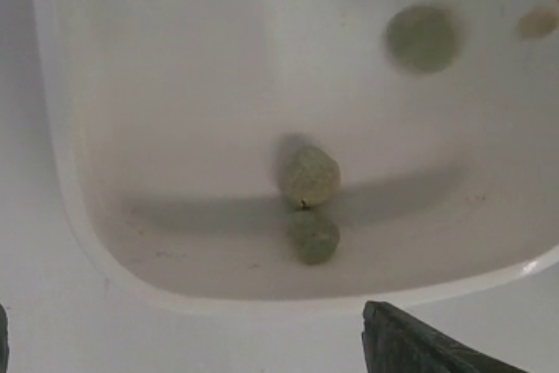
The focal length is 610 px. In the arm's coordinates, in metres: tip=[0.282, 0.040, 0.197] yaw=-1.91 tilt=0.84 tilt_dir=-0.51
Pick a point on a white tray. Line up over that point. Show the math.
White tray: pixel (216, 3)
Going straight down, the gripper lands at: (140, 275)
Error right in the picture ≈ 0.050 m
Error up in the picture ≈ 0.140 m
Picture right, in the arm's axes = (cos(yaw), sin(yaw)) = (cos(-1.91), sin(-1.91)) = (-0.333, -0.943)
Picture up, in the arm's axes = (-sin(yaw), cos(yaw)) = (0.943, -0.333)
Move = error right × picture right + error up × picture up = 0.050 × (-0.333, -0.943) + 0.140 × (0.943, -0.333) = (0.115, -0.094) m
Target = tip + move = (0.282, 0.040) + (0.115, -0.094) = (0.397, -0.054) m
Distance to move = √(0.115² + (-0.094)²) = 0.149 m
Already lined up (within 0.02 m)? 0.149 ≥ 0.02, so no
